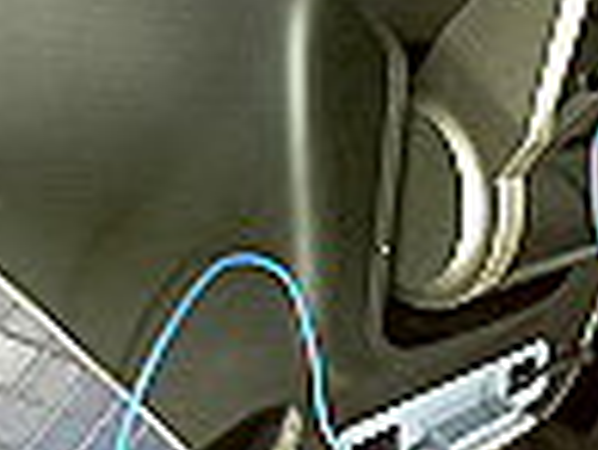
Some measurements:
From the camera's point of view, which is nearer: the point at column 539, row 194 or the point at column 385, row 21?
the point at column 539, row 194

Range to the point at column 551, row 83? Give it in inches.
~9 inches

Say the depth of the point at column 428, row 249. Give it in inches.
~11 inches

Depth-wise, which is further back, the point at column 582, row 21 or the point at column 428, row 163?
the point at column 428, row 163

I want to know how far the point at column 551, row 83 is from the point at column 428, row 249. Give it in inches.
~4 inches

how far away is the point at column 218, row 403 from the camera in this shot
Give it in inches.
~12 inches

